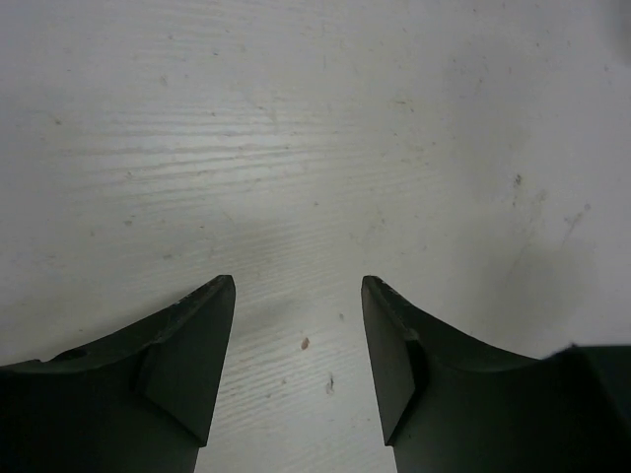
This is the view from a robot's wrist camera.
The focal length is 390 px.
Operator: How far off is the spot at pixel 429,210 from whoever took this picture?
Robot: 9.2 inches
Operator: Which of the spot at pixel 278,362 or the spot at pixel 438,432 is the shorter distance from the camera?
Robot: the spot at pixel 438,432
Operator: i need the depth for the spot at pixel 606,203
Robot: 13.3 inches
Operator: Work out how far the spot at pixel 614,273 is from the spot at pixel 438,432.
Robot: 14.9 inches
Operator: How far back from the lens is the spot at pixel 214,95?
Robot: 6.7 inches
Operator: What is the distance between the camera and the spot at pixel 614,273?
Robot: 13.6 inches
Operator: Tell me the distance between the spot at pixel 429,210 and the spot at pixel 524,46.
Robot: 6.3 inches
Operator: Need depth of the spot at pixel 524,46 from the camera.
Robot: 11.0 inches
